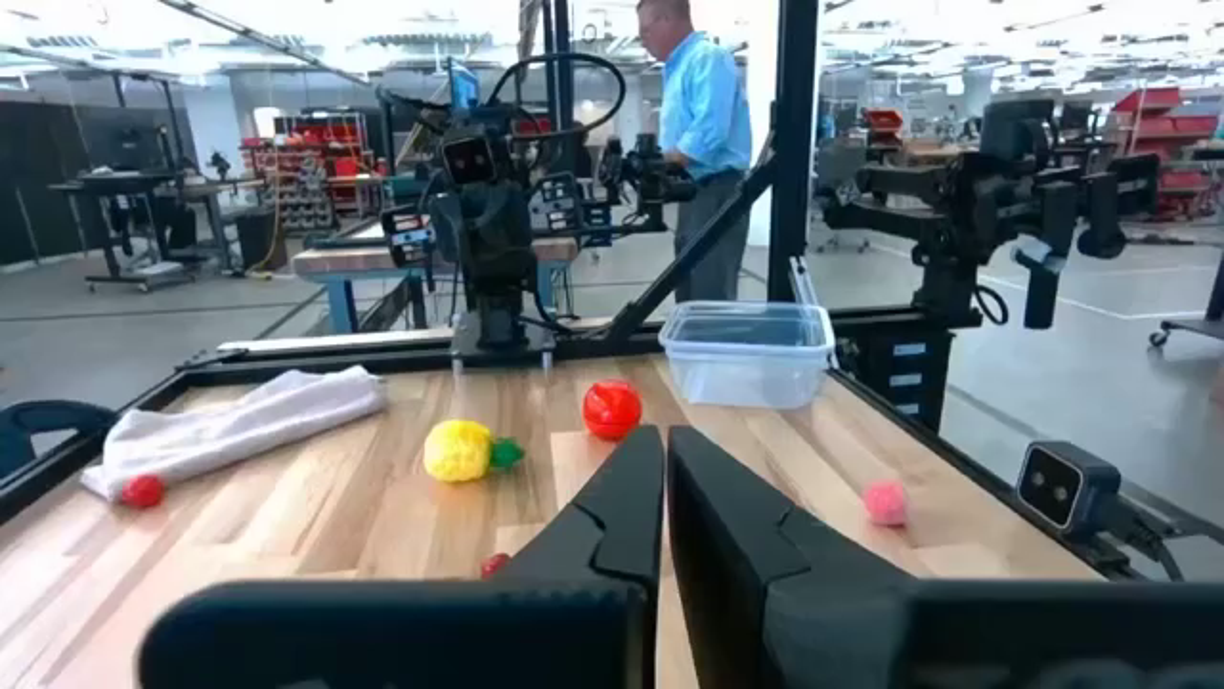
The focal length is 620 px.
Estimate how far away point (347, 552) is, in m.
0.417
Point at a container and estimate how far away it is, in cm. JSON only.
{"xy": [746, 370], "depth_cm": 61.0}
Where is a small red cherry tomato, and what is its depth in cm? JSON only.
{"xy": [614, 400], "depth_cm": 56.2}
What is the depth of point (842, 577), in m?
0.059
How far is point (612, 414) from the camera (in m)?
0.558
